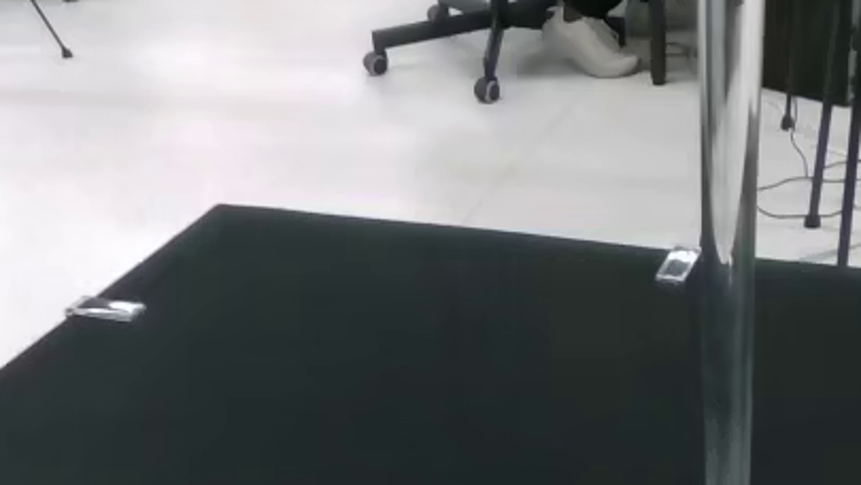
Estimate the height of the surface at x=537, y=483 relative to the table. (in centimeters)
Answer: 0.0
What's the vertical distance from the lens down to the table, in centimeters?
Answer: 37.9
